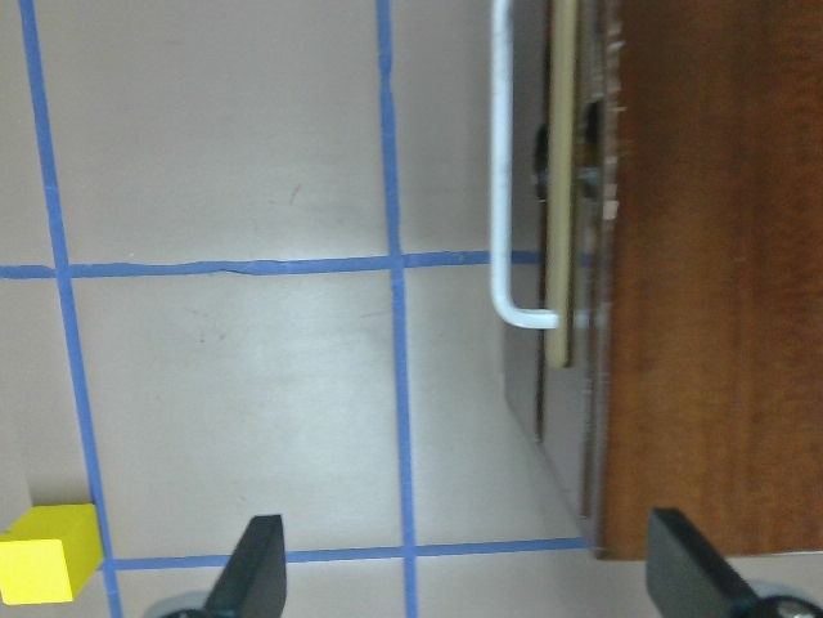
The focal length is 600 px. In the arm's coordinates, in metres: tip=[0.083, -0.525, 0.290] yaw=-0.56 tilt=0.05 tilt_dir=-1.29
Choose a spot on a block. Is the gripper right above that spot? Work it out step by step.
Block: at (53, 547)
Going straight down, the gripper lands at: (418, 329)
Error right in the image ~ -0.264 m
Error up in the image ~ -0.143 m
Image right, in the arm's axes = (cos(yaw), sin(yaw)) = (cos(-0.56), sin(-0.56)) = (0.847, -0.531)
Image up, in the arm's axes = (-sin(yaw), cos(yaw)) = (0.531, 0.847)
Move = error right * image right + error up * image up = -0.264 * (0.847, -0.531) + (-0.143) * (0.531, 0.847) = (-0.300, 0.019) m
New position = tip + move = (0.083, -0.525) + (-0.300, 0.019) = (-0.217, -0.506) m
Length of the move = sqrt((-0.300)**2 + 0.019**2) = 0.301 m
Lined up (within 0.02 m)? 0.301 >= 0.02, so no
